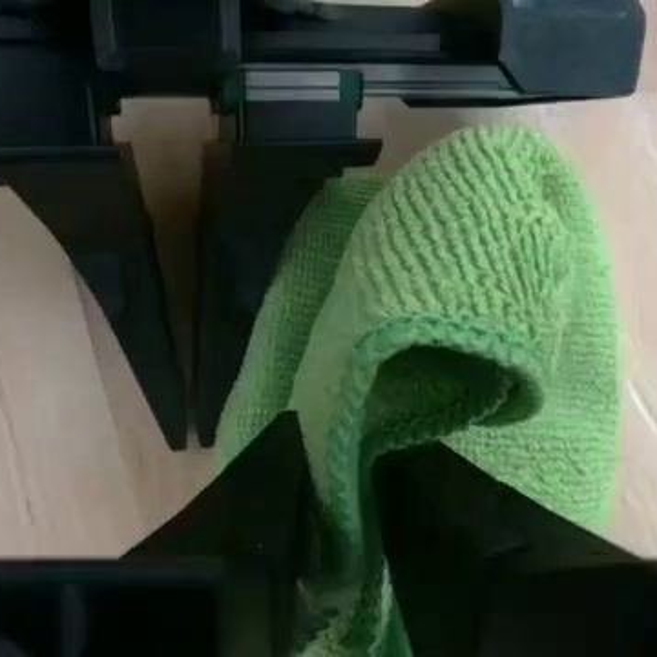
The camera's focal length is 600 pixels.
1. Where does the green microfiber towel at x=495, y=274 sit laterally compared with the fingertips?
1.9 cm to the right.
